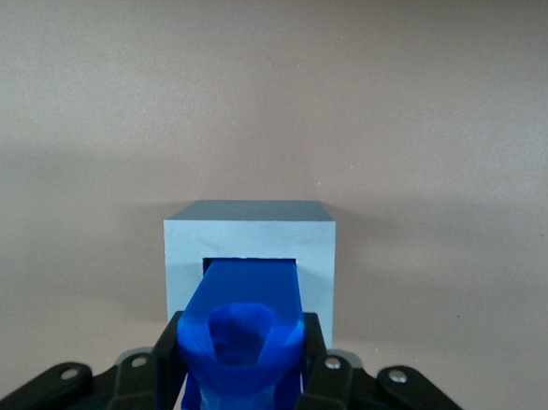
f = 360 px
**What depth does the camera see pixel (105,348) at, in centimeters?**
27.9

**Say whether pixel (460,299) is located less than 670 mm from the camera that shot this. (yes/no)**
Yes.

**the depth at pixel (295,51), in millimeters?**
247

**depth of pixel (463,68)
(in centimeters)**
24.9

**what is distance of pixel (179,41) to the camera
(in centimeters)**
24.6

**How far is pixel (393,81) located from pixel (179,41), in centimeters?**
15.2

